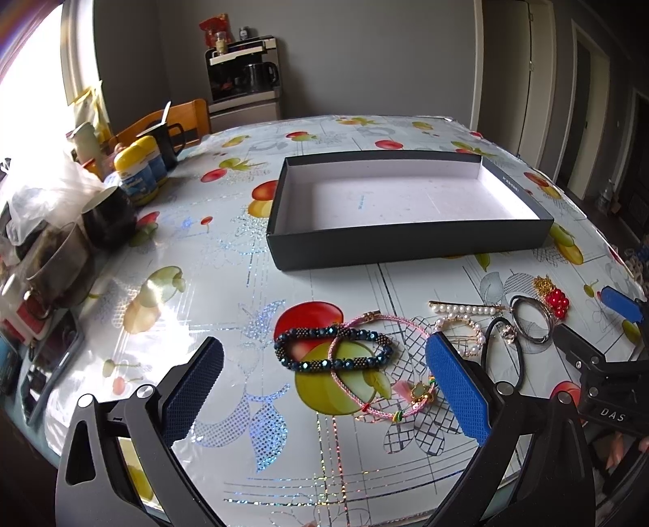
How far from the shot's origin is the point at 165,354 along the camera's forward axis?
159 millimetres

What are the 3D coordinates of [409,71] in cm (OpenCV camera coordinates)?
(51.0, -118.8, 109.3)

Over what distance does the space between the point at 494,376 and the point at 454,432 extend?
49 mm

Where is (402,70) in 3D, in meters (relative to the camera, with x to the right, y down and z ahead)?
(0.465, -1.182, 1.095)

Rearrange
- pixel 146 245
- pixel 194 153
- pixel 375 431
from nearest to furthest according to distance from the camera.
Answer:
pixel 375 431 < pixel 146 245 < pixel 194 153

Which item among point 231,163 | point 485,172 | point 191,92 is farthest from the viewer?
point 191,92

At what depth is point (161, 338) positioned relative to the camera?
170mm

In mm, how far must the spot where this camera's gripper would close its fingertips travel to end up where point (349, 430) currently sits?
60

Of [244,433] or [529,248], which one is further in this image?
[529,248]

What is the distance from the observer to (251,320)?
180 millimetres

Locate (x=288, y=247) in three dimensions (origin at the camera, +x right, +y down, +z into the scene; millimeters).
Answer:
(-28, -16, 193)

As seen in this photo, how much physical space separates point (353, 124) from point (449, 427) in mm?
640

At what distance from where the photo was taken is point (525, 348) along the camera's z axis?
13.7 cm

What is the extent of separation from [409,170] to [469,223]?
16.6 centimetres

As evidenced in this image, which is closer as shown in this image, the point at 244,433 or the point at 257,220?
the point at 244,433

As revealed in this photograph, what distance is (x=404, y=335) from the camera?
162mm

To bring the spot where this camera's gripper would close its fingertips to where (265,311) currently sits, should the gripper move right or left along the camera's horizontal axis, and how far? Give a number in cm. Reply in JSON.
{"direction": "left", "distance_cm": 4.5}

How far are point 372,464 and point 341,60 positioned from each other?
1602mm

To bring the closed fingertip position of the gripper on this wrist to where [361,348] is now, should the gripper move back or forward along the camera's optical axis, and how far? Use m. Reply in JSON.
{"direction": "forward", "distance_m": 0.028}

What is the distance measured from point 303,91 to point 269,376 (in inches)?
59.44

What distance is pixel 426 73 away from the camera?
109.6 centimetres

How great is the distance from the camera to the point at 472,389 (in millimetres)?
65

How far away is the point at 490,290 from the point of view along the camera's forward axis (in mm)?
180

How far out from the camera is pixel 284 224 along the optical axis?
0.819 ft

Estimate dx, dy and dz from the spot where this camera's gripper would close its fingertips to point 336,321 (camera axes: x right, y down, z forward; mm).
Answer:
(9, 3, 45)

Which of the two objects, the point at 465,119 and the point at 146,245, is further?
the point at 465,119

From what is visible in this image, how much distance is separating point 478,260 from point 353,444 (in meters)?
0.19
